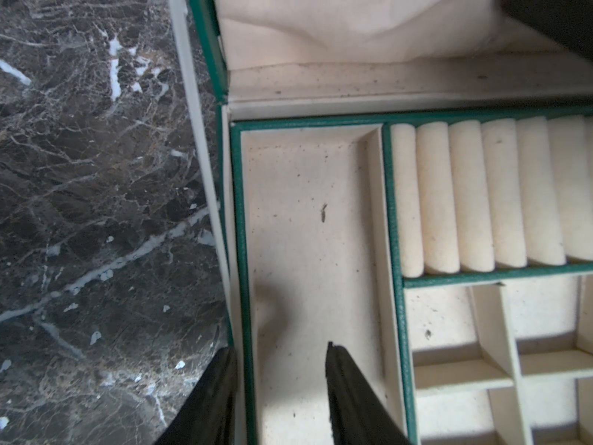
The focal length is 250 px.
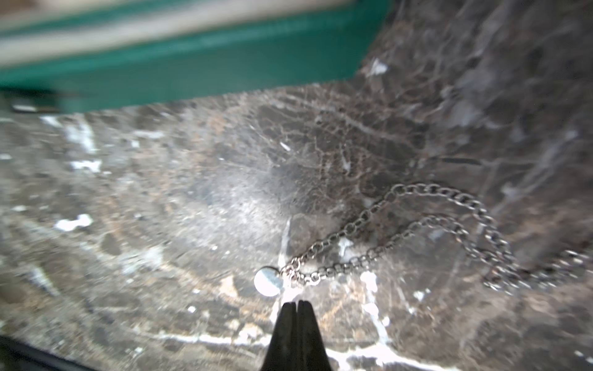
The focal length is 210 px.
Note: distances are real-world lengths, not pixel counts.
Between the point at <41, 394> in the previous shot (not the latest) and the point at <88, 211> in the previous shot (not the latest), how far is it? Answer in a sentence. Measured point to point, the point at <88, 211> in the previous shot (not the latest) and the point at <41, 394> in the previous shot (not the latest) are 0.108 m apart.
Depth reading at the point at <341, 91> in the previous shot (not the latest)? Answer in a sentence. The picture puts the point at <341, 91> in the previous shot (not the latest) at a depth of 0.106 m.
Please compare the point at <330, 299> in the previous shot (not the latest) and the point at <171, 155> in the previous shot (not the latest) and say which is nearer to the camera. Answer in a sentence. Comparing how far the point at <330, 299> in the previous shot (not the latest) and the point at <171, 155> in the previous shot (not the latest) are from the camera, the nearer is the point at <330, 299> in the previous shot (not the latest).
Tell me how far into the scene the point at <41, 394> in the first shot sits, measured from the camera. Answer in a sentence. The camera depth at the point at <41, 394> in the first shot is 0.144 m.
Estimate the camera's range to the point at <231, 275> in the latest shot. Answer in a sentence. Seen from the camera, the point at <231, 275> in the latest shot lies at a depth of 0.133 m.
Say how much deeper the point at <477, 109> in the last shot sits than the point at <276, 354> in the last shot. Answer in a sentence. The point at <477, 109> in the last shot is more remote from the camera than the point at <276, 354> in the last shot by 0.024 m.
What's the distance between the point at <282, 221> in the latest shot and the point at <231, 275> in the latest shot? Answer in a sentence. The point at <282, 221> in the latest shot and the point at <231, 275> in the latest shot sit about 0.051 m from each other.
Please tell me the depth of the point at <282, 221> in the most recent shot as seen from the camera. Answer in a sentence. Seen from the camera, the point at <282, 221> in the most recent shot lies at a depth of 0.117 m.
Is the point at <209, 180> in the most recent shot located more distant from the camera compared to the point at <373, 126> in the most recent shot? yes
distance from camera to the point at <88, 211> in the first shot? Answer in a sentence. The distance from the camera to the point at <88, 211> in the first shot comes out to 0.150 m.
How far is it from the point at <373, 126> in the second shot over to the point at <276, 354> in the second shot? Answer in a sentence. The actual distance between the point at <373, 126> in the second shot and the point at <276, 354> in the second shot is close to 0.091 m.
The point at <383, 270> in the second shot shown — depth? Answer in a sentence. The camera sees the point at <383, 270> in the second shot shown at a depth of 0.115 m.
